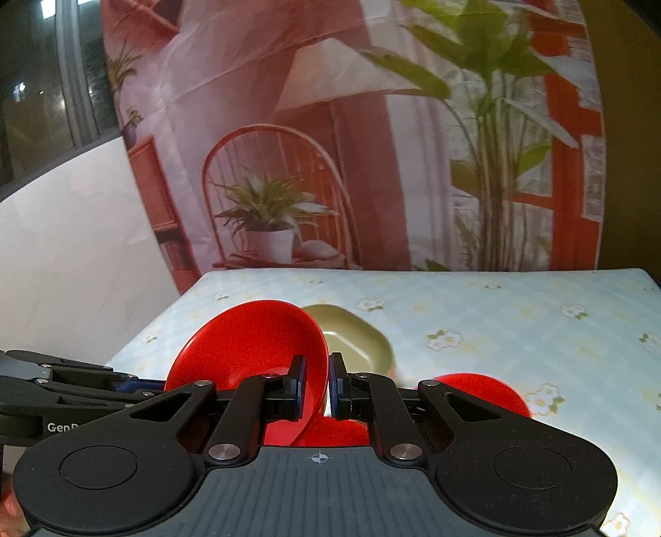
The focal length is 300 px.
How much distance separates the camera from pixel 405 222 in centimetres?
56.6

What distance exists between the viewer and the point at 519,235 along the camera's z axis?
17.92 inches

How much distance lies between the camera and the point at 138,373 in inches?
16.98

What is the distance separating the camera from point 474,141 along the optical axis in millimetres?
419

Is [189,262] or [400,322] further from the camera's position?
[189,262]

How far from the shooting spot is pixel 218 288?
641 mm

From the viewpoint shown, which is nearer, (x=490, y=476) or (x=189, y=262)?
(x=490, y=476)

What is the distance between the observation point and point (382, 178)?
0.537 meters

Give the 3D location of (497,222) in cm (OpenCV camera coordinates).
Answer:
(32.0, -11.6, 47.0)

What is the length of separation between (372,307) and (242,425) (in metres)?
0.402

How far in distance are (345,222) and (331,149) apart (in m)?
0.153

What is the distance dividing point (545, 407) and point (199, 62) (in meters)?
0.881

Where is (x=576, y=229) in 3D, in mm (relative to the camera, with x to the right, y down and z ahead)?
(454, -103, 389)

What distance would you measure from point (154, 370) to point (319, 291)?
0.309 metres

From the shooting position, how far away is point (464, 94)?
383 mm

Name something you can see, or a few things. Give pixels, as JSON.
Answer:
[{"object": "dark window", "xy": [41, 82]}]

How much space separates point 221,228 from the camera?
0.801 metres

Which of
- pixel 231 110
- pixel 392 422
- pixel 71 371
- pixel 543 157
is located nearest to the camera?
pixel 392 422
